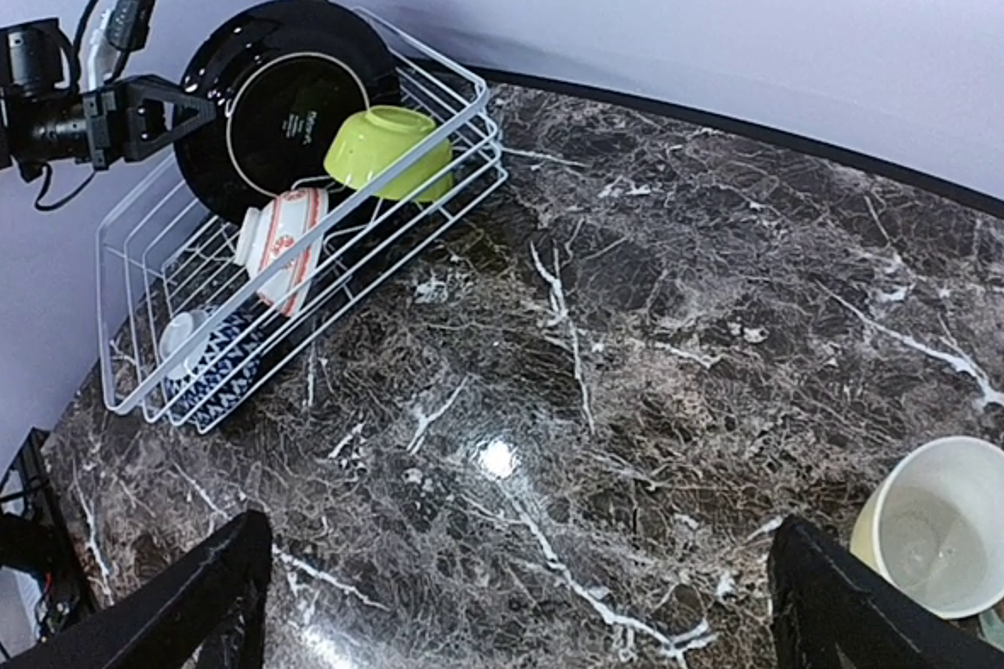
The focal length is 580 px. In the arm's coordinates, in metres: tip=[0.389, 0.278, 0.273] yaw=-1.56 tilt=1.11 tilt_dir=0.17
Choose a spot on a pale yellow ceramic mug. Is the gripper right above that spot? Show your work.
Pale yellow ceramic mug: at (946, 528)
Where the gripper would land: (664, 605)
Error right in the picture ≈ 0.169 m
Error up in the picture ≈ 0.011 m
Picture right, in the arm's axes = (cos(yaw), sin(yaw)) = (cos(-1.56), sin(-1.56)) = (0.011, -1.000)
Picture up, in the arm's axes = (-sin(yaw), cos(yaw)) = (1.000, 0.011)
Move = error right * picture right + error up * picture up = 0.169 * (0.011, -1.000) + 0.011 * (1.000, 0.011) = (0.013, -0.169) m
New position = tip + move = (0.389, 0.278) + (0.013, -0.169) = (0.402, 0.109) m
Distance to move = sqrt(0.013^2 + (-0.169)^2) = 0.169 m
Lined up (within 0.02 m)? 0.169 >= 0.02, so no
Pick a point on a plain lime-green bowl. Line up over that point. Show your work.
Plain lime-green bowl: at (378, 133)
Where the gripper would land: (664, 605)
Error right in the picture ≈ -0.163 m
Error up in the picture ≈ 0.325 m
Picture right, in the arm's axes = (cos(yaw), sin(yaw)) = (cos(-1.56), sin(-1.56)) = (0.011, -1.000)
Picture up, in the arm's axes = (-sin(yaw), cos(yaw)) = (1.000, 0.011)
Move = error right * picture right + error up * picture up = -0.163 * (0.011, -1.000) + 0.325 * (1.000, 0.011) = (0.323, 0.167) m
New position = tip + move = (0.389, 0.278) + (0.323, 0.167) = (0.712, 0.445) m
Distance to move = sqrt(0.323^2 + 0.167^2) = 0.364 m
Lined up before moving (within 0.02 m)? 0.364 >= 0.02, so no
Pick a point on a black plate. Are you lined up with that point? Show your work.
Black plate: at (288, 68)
Where the gripper would land: (664, 605)
Error right in the picture ≈ -0.226 m
Error up in the picture ≈ 0.368 m
Picture right, in the arm's axes = (cos(yaw), sin(yaw)) = (cos(-1.56), sin(-1.56)) = (0.011, -1.000)
Picture up, in the arm's axes = (-sin(yaw), cos(yaw)) = (1.000, 0.011)
Move = error right * picture right + error up * picture up = -0.226 * (0.011, -1.000) + 0.368 * (1.000, 0.011) = (0.366, 0.230) m
New position = tip + move = (0.389, 0.278) + (0.366, 0.230) = (0.755, 0.508) m
Distance to move = sqrt(0.366^2 + 0.230^2) = 0.432 m
Lined up (within 0.02 m)? 0.432 >= 0.02, so no
